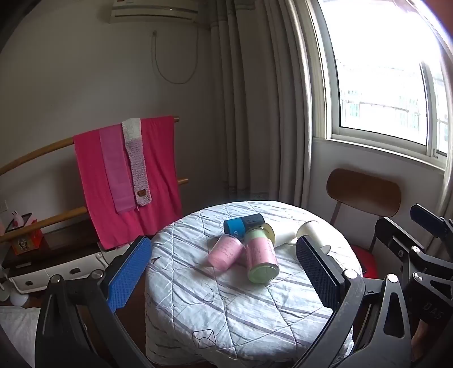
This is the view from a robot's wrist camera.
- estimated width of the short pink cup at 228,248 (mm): 60
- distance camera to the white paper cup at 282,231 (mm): 413
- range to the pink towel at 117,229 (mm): 1004
